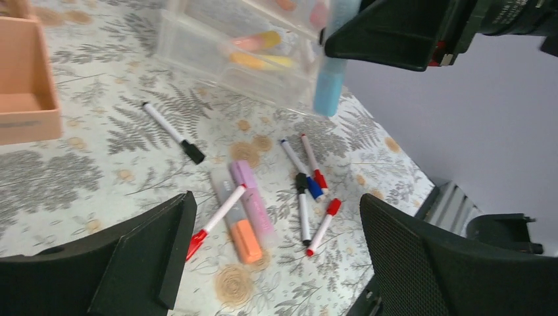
* **the orange highlighter at (243,235) distance along gripper axis:** 54 millimetres.
* **approach-axis distance from fingertips to the purple highlighter at (243,176):** 130 millimetres.
* **fingertips → the red-capped marker at (333,207):** 273 millimetres.
* **the orange highlighter at (243,235) left or right of hand:** Left.
* **the purple highlighter at (243,176) sideways distance from gripper:** 44 millimetres left.
